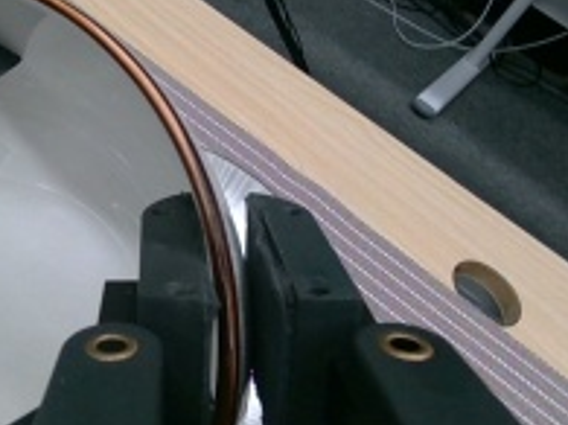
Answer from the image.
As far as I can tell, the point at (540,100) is 2.1 metres from the camera.
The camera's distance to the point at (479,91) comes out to 2.0 metres.
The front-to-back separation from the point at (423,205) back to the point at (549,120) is 1.6 metres.
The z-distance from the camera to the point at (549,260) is 0.5 metres.
